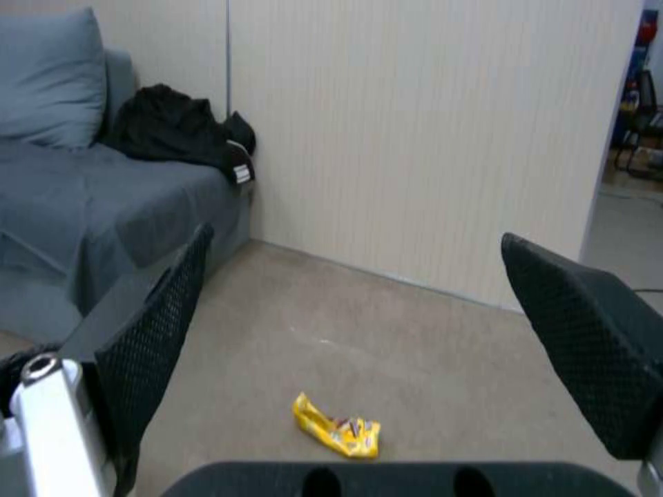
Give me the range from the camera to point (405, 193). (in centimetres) 123.1
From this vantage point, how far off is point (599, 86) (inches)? 38.7
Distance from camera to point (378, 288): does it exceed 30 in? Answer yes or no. Yes
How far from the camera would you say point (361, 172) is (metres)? 1.266
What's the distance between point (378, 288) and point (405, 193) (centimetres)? 27.7
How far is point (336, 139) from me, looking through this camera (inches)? 49.9
